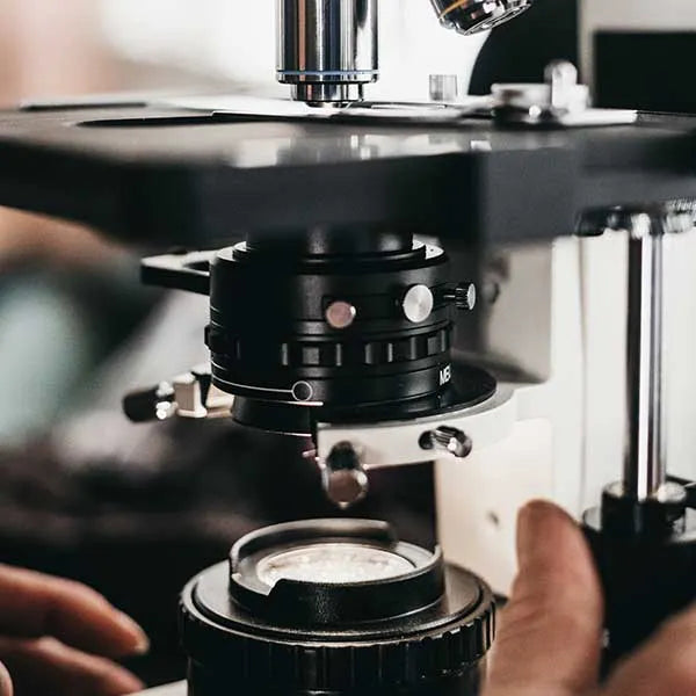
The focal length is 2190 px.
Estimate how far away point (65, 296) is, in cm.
59.2
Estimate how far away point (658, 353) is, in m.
0.522
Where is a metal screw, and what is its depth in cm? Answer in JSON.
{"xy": [447, 441], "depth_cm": 47.2}
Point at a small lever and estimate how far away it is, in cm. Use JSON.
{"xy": [179, 399], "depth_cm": 53.5}
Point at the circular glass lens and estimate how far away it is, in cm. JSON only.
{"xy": [332, 564], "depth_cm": 53.3}
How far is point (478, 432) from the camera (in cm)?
48.2
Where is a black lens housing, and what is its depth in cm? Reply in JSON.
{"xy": [334, 622], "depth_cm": 49.0}
